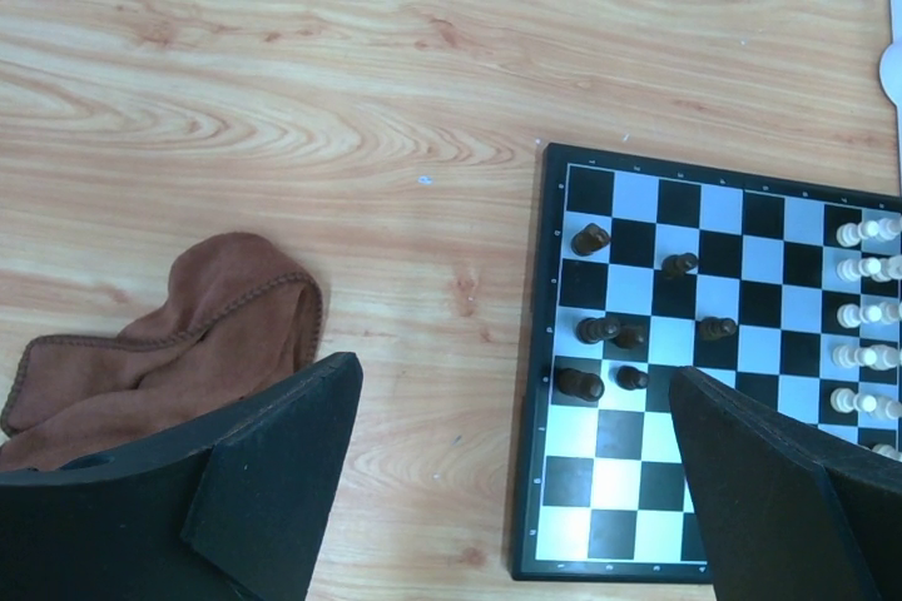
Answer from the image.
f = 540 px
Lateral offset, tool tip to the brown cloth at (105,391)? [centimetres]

The lateral shift required before the jaws line up with the brown cloth at (105,391) is 23.5 centimetres to the left.

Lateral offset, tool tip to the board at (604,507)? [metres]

With respect to the gripper tips, the lateral displacement of the board at (604,507) is 0.056 metres to the right.

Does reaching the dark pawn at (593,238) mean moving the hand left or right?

Relative to the end effector, the dark pawn at (593,238) falls on the right.

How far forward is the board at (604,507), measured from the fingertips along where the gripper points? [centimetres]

Measured along the approach axis, the fingertips are short of the board at (604,507) by 4.1 centimetres.

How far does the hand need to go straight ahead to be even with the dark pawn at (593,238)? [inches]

The fingertips would draw level with the dark pawn at (593,238) after a forward move of 6.2 inches.

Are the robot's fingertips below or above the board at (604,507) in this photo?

The robot's fingertips appear above the board at (604,507) in the photo.

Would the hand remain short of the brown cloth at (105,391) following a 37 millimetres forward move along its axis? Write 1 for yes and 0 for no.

1

